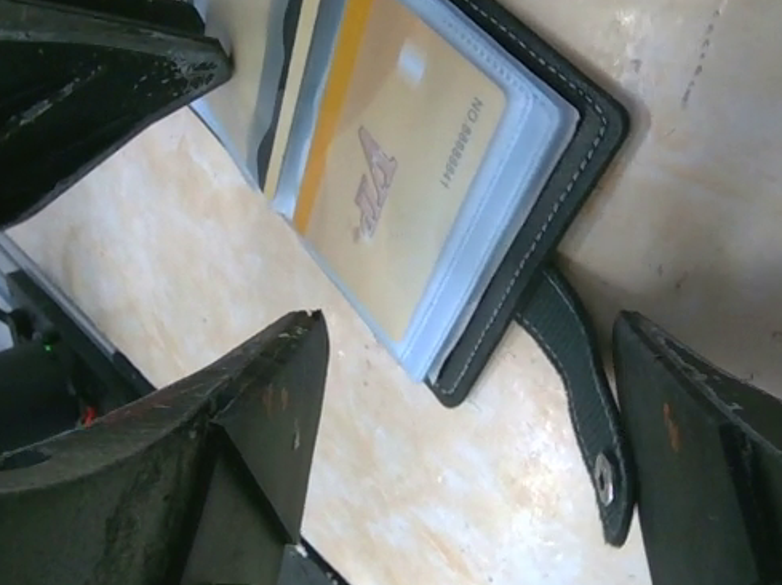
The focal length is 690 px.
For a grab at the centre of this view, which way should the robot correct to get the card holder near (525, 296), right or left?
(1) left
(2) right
2
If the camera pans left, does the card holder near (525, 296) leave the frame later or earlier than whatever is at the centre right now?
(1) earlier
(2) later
1
